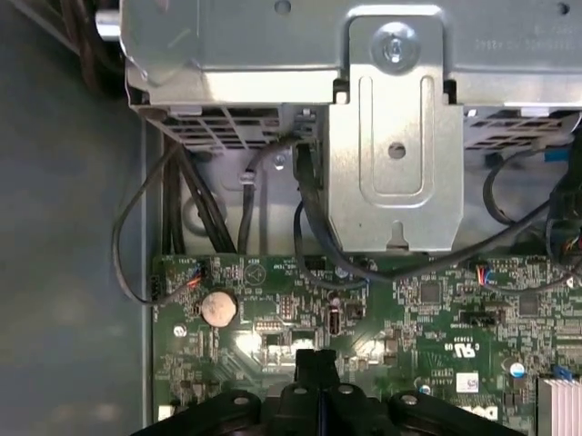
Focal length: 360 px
Query: How wide does the round battery located at x=219, y=310 measure, in cm? Round it. Number only.
Result: 2
Query: Find the green board. Give the pixel, then the depth in cm.
Result: x=427, y=310, 21 cm
